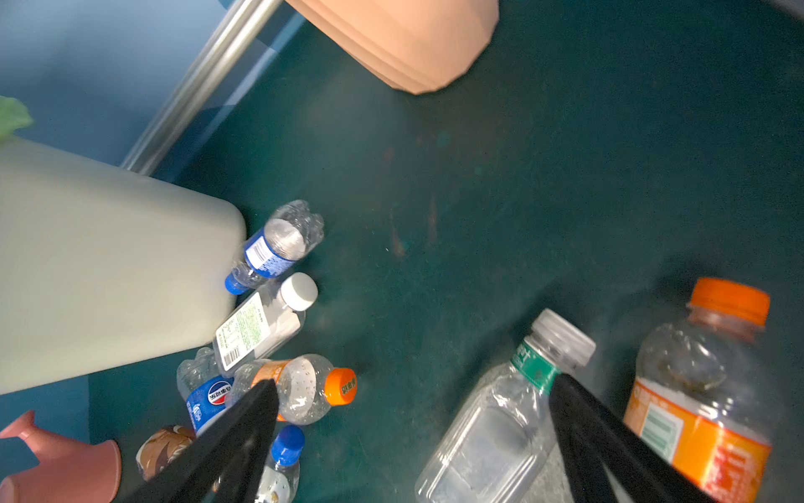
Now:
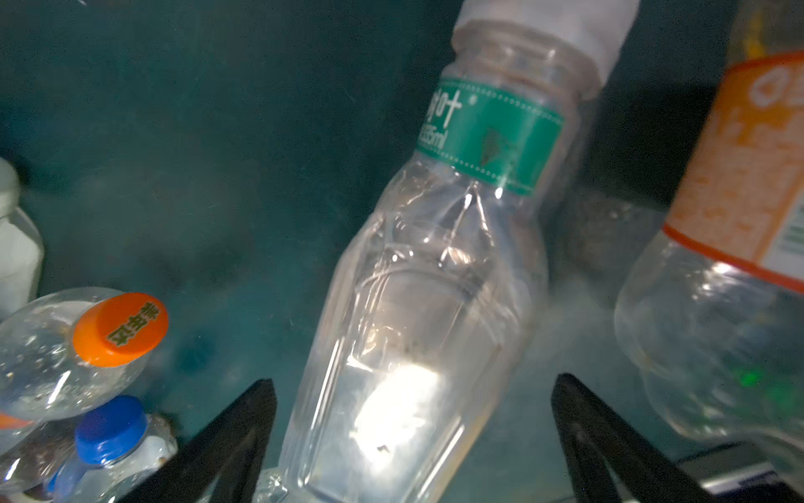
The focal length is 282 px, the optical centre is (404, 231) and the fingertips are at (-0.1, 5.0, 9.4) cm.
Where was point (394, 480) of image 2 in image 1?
out of view
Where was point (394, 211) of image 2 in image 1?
[498, 383]
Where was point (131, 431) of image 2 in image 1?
[296, 453]
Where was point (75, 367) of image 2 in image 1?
[319, 395]
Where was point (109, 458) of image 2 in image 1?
[280, 462]
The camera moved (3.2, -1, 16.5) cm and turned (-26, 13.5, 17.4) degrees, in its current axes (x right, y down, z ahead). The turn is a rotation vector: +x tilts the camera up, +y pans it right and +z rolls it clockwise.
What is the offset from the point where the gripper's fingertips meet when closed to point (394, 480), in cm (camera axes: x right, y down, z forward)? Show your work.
In image 1: out of view, so can't triangulate
Depth ≈ 8.2 cm
Right of the camera ≈ -0.3 cm
Down from the camera ≈ 6.8 cm
From the fingertips = (right, down, depth) − fingertips = (-0.3, 6.8, 8.2) − (-0.1, 5.0, 9.4) = (-0.2, 1.8, -1.2) cm
Would the fingertips close on that exact spot? maybe
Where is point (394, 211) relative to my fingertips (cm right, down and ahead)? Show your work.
In image 1: (498, 383)
Lens distortion: small
Corrected for the turn = (498, 383) rotated by (26, -13.5, -17.4) degrees = (439, 220)
Shift in x = 439 − 394 = 45 px
Pixels from centre = 439 − 404 = 35 px
Depth = (focal length × move right − pixels from centre × move ahead) / shift = (282 × 3.2 − 35 × 16.5) / 45 = (902.4 − 577.5) / 45 = 324.9 / 45 = 7.2 cm
Right of the camera = (x − centre x) × depth / focal length = (394 − 404) × 7.2 / 282 = -0.3 cm
Down from the camera = (y − centre y) × depth / focal length = (211 − 231) × 7.2 / 282 = -0.5 cm
From the fingertips = (right, down, depth) − fingertips = (-0.3, -0.5, 7.2) − (-0.1, 5.0, 9.4) = (-0.2, -5.5, -2.2) cm
Would the fingertips close on that exact spot? no
